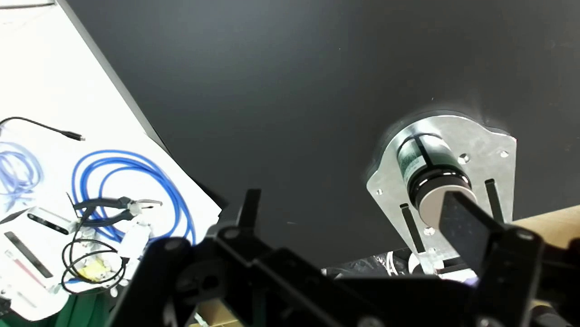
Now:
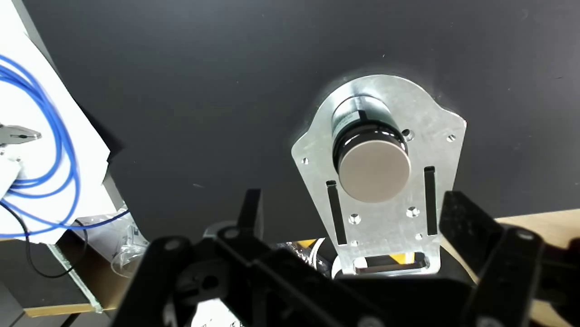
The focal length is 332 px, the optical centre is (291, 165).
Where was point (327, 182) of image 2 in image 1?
[400, 205]
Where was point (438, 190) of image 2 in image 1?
[501, 197]
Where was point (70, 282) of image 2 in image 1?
hidden
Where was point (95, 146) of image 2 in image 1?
[207, 206]
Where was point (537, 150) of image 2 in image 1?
out of view
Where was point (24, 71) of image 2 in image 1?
[146, 160]
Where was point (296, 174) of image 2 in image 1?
[373, 203]
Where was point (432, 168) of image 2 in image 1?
[492, 180]
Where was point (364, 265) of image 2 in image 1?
[442, 266]
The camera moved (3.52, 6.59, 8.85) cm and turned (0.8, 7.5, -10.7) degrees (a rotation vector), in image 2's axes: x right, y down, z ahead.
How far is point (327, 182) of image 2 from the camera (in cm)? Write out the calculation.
In image 1: (400, 205)
Lens distortion: small
With the camera's turn undone = (400, 205) rotated by (-0.8, -7.5, 10.7) degrees = (345, 223)
Shift in y = 223 - 182 = 41 px
Pixels from centre = 223 - 165 = 58 px
Depth = (focal length × move down - pixels from centre × move ahead) / shift = (332 × 6.59 - 58 × 8.85) / 41 = (2187.88 - 513.3) / 41 = 1674.58 / 41 = 40.8 cm
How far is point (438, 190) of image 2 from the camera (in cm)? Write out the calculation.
In image 1: (501, 197)
Lens distortion: small
With the camera's turn undone = (501, 197) rotated by (-0.8, -7.5, 10.7) degrees = (436, 231)
Shift in y = 231 - 190 = 41 px
Pixels from centre = 231 - 165 = 66 px
Depth = (focal length × move down - pixels from centre × move ahead) / shift = (332 × 6.59 - 66 × 8.85) / 41 = (2187.88 - 584.1) / 41 = 1603.78 / 41 = 39.1 cm
